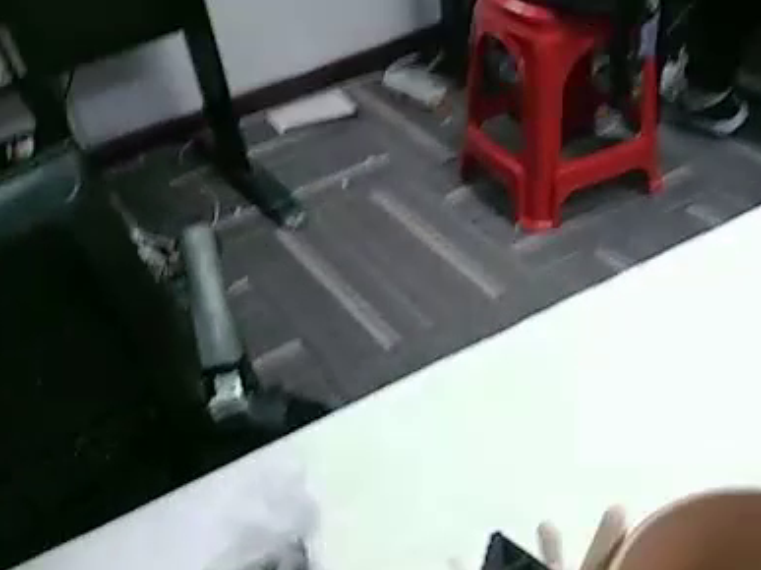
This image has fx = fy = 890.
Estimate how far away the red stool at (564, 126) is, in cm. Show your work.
Physical size ≈ 36.5 cm
Edges: (556, 225), (574, 18)
Size in the image = sqrt((574 - 556)^2 + (225 - 18)^2) = 208 px
Depth = focal length * physical size / size in the image = 890 * 36.5 / 208 = 156.2 cm
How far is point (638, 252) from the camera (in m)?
1.603
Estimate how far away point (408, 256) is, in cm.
165.2
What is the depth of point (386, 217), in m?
1.732
